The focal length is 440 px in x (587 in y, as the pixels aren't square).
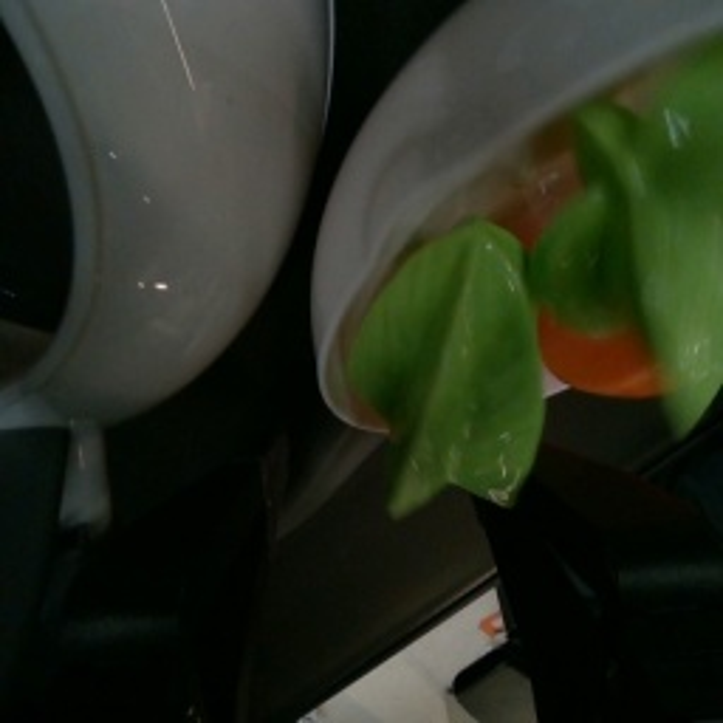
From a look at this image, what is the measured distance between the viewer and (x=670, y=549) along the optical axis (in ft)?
0.236

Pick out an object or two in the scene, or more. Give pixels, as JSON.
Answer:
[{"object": "big green leaf", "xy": [467, 354]}]

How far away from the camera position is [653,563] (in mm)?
71

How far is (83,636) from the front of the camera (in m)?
0.068

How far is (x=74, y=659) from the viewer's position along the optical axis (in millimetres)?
68

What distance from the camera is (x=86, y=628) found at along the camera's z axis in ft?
0.225

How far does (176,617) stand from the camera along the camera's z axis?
69 millimetres
